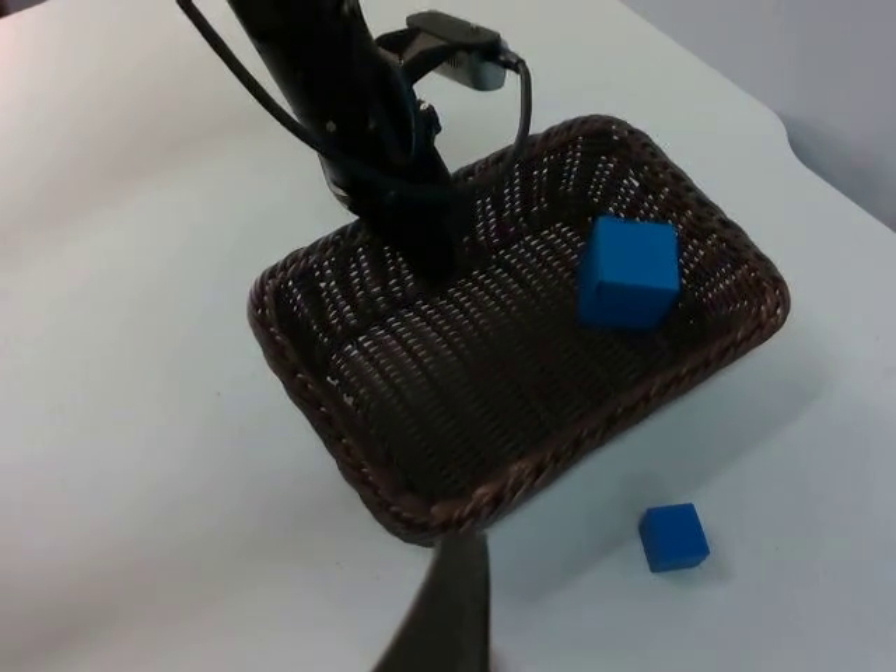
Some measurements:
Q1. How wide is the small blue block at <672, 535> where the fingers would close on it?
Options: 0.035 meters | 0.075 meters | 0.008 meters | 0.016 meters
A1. 0.035 meters

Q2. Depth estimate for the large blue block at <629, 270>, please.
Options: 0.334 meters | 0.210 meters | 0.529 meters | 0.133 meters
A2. 0.529 meters

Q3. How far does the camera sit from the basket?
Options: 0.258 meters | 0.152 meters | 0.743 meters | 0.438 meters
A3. 0.438 meters

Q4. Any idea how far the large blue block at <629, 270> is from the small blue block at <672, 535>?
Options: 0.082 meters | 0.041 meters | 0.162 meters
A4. 0.162 meters

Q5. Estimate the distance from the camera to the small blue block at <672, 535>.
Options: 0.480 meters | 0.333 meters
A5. 0.480 meters

